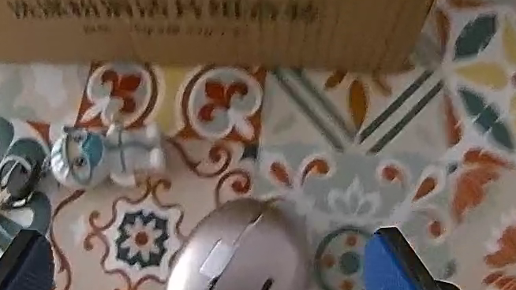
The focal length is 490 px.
Scanning this photo from top to bottom, which of the small blue-white figurine seen at (106, 158) or the silver computer mouse seen at (241, 288) do you reach last? the silver computer mouse
Hooking the small blue-white figurine seen at (106, 158) and towing it rightward across the picture would take it which way, away from the centre or toward the centre? toward the centre
If this photo were mirrored horizontally, which would appear on the right, the black-headed key seen at (16, 185) or the silver computer mouse seen at (241, 288)? the black-headed key
Treated as a south-up map, would the silver computer mouse seen at (241, 288) lie to the south of the small blue-white figurine seen at (106, 158)? no
Printed on a clear overhead transparency and flipped over, which side of the small blue-white figurine seen at (106, 158) would the silver computer mouse seen at (241, 288) show up on, right or left? left
